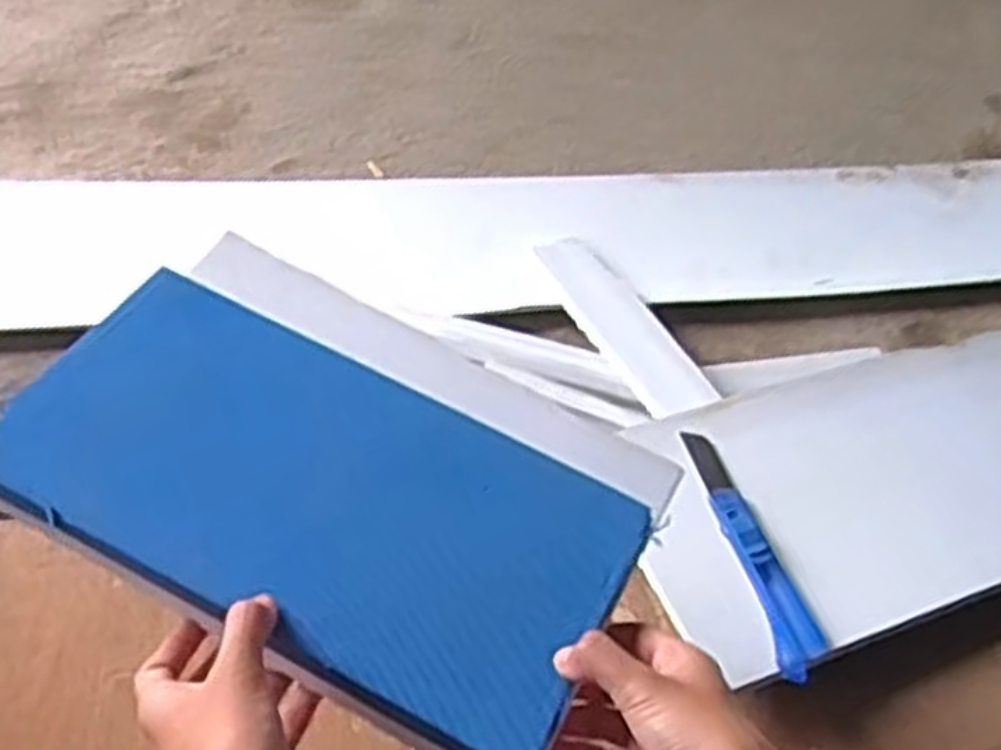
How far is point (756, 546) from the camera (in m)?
0.690
